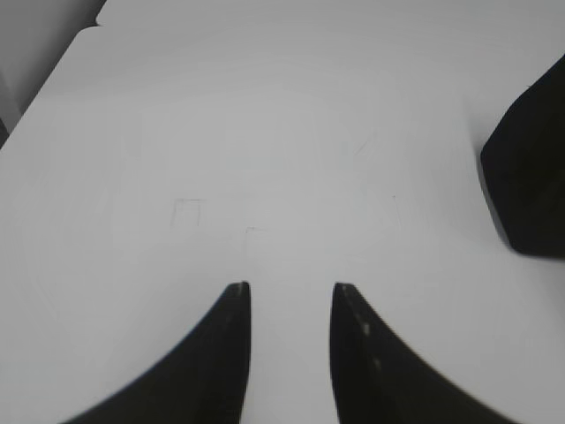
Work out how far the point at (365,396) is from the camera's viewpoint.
0.080 m.

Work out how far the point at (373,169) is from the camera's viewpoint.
0.470 m.

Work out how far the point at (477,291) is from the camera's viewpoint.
0.374 m.

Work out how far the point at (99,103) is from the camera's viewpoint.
0.524 m.

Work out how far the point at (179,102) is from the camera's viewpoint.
0.534 m.

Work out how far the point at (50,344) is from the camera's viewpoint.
0.332 m.

